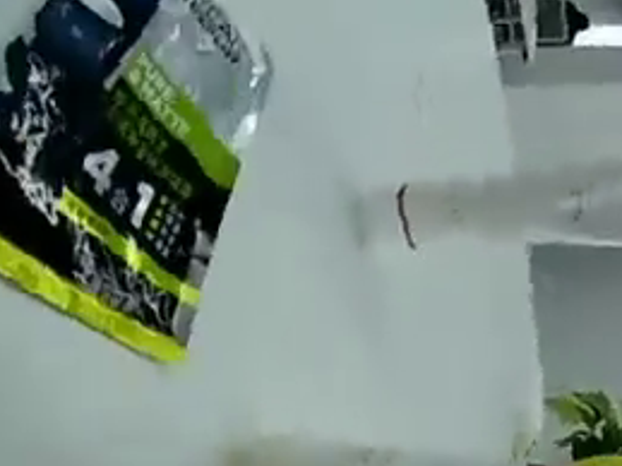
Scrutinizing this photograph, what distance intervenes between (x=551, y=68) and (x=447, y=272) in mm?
2573

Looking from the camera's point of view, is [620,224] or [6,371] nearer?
[6,371]

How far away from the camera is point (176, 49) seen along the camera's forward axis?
19.4 cm

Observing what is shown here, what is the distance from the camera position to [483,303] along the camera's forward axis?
0.686 meters

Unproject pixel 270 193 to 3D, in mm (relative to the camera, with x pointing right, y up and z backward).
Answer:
(-20, 20, -252)

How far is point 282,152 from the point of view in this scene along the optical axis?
264 millimetres

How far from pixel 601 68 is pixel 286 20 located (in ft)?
9.151

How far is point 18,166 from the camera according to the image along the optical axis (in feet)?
0.434

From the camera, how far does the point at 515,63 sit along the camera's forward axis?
2728 millimetres

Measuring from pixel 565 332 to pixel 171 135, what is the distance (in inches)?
118.84

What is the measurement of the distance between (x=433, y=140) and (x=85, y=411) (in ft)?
1.446

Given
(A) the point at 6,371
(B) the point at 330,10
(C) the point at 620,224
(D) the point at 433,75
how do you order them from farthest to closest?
(D) the point at 433,75, (B) the point at 330,10, (C) the point at 620,224, (A) the point at 6,371

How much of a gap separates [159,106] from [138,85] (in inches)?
0.53

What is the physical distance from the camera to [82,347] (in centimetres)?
15.0

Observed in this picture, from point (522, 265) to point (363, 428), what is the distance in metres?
0.921

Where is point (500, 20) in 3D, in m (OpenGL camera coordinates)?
(1.116, 1.427, -2.906)

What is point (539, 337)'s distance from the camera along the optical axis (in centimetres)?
275.8

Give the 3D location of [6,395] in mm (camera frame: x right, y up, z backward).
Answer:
(-90, -39, -122)

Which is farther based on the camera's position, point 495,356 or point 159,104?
point 495,356

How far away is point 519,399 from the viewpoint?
1.040m

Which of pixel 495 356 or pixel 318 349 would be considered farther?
pixel 495 356

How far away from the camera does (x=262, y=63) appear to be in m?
0.252

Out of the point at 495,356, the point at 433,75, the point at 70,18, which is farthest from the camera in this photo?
the point at 495,356
